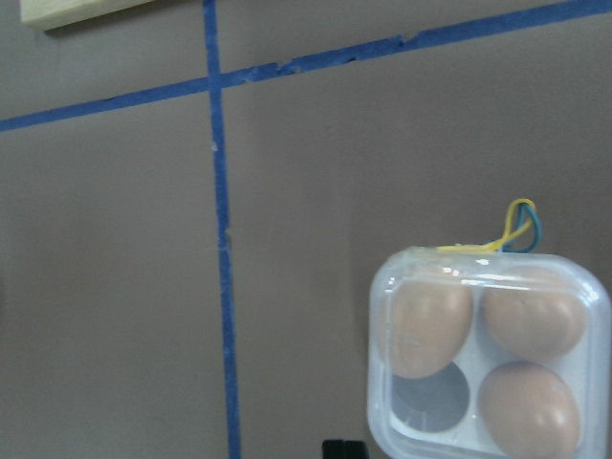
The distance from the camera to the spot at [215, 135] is 0.31 meters.
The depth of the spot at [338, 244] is 0.28 meters.
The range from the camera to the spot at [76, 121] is 0.35 meters.
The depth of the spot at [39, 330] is 0.38 meters.
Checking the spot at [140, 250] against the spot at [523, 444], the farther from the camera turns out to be the spot at [140, 250].
